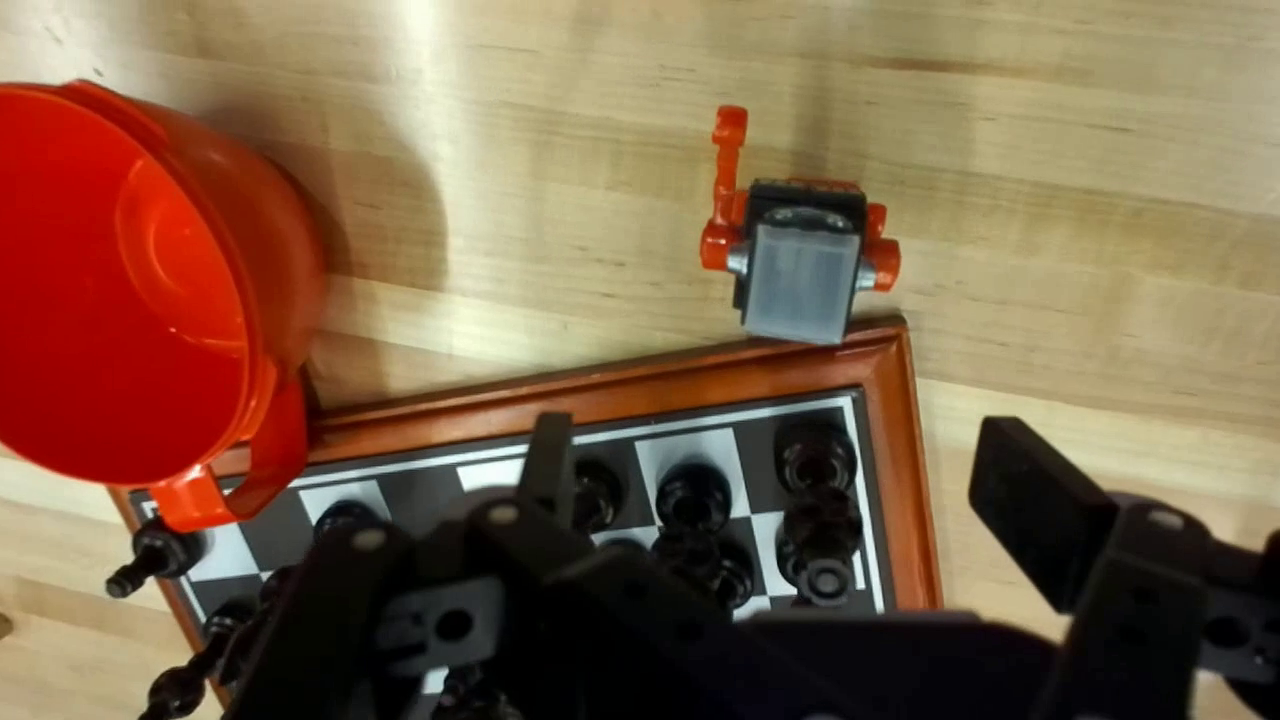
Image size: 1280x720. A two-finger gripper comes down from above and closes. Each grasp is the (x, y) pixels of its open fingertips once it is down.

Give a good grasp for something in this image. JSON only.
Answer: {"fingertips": [[735, 483], [910, 561]]}

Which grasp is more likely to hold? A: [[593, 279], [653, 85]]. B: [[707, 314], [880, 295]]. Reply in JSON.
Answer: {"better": "B", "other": "misses"}

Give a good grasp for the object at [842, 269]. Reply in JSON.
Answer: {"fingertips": [[737, 335], [817, 146]]}

